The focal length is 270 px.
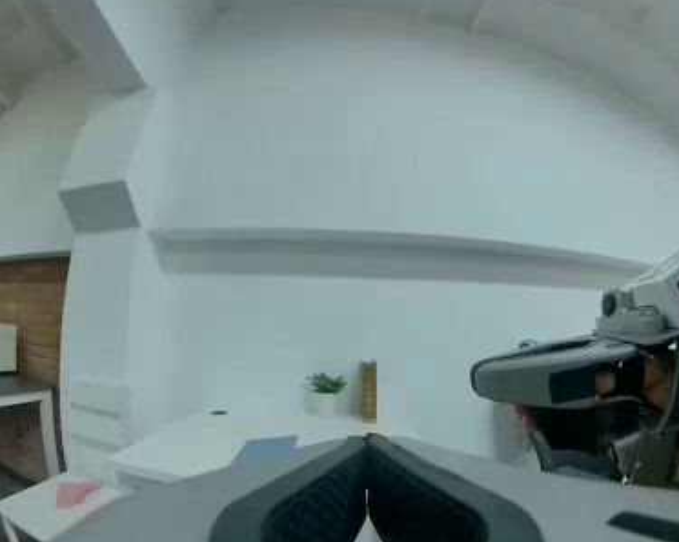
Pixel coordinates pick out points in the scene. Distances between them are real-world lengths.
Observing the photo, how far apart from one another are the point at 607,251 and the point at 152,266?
219.2 cm

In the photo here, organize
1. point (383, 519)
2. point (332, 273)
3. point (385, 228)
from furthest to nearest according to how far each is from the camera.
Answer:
1. point (332, 273)
2. point (385, 228)
3. point (383, 519)

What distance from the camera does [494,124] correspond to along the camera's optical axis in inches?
47.42

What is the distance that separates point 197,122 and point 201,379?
3.863ft

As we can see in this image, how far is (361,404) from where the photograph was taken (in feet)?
3.42

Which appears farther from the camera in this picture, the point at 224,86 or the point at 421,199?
the point at 224,86

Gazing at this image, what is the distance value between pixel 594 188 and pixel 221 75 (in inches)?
82.08

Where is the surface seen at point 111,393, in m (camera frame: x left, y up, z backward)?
(0.878, -0.445, -0.822)

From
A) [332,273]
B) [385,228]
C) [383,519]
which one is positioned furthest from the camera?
[332,273]

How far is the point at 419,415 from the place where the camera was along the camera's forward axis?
1037 millimetres

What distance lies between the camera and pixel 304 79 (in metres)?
1.25

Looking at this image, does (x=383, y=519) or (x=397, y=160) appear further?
(x=397, y=160)

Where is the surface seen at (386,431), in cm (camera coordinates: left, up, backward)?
(-15.3, -52.7, -79.9)

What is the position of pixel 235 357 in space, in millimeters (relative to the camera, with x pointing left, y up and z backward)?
(438, -356, -1079)

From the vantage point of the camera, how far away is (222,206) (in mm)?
1071

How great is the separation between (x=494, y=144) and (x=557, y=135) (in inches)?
19.92

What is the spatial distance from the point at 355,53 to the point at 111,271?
5.181 feet

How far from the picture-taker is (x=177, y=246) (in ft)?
3.90

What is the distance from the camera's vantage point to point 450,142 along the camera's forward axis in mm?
1159

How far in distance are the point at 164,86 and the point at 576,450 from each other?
5.592ft

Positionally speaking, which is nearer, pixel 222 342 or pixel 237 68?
pixel 222 342

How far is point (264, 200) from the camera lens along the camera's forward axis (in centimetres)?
107.7

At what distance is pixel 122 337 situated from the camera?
901 mm
